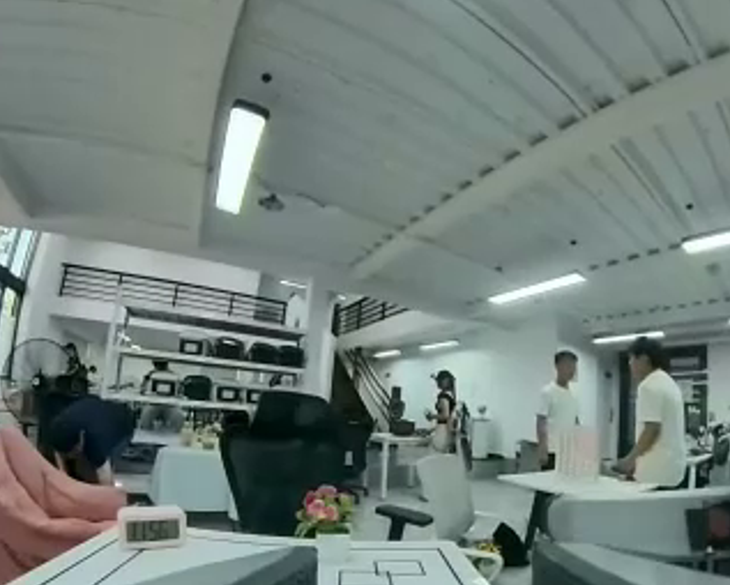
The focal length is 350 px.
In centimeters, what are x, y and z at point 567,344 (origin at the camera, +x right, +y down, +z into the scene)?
(274.1, 60.4, 418.9)

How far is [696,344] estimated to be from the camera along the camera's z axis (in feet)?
11.660

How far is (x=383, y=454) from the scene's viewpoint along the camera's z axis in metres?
3.657

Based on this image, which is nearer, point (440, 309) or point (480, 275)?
point (480, 275)

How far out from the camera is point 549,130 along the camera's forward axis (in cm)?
204.3

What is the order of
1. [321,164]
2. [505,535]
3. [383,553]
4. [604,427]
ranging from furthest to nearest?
[604,427]
[321,164]
[505,535]
[383,553]

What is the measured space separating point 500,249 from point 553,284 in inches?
27.13

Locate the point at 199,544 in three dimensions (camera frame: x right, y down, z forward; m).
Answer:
(-0.373, 0.494, 0.583)

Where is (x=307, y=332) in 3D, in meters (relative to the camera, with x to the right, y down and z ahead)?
(-0.650, 0.438, 3.942)

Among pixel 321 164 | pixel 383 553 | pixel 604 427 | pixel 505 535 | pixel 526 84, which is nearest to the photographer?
pixel 383 553

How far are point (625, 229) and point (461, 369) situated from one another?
3069 mm

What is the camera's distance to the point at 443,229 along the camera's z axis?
3171 millimetres

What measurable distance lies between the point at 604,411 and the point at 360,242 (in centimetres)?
397.3

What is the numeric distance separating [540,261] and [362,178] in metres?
2.179

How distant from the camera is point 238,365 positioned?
3334 millimetres

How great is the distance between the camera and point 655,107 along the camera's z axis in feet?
4.878

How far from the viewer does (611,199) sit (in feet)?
8.033

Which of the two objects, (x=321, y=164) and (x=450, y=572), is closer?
(x=450, y=572)

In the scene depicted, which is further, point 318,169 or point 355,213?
point 355,213

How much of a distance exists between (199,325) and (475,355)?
3.664 metres

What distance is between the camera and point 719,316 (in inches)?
127.89

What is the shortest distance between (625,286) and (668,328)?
1167mm

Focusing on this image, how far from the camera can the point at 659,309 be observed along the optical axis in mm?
3999
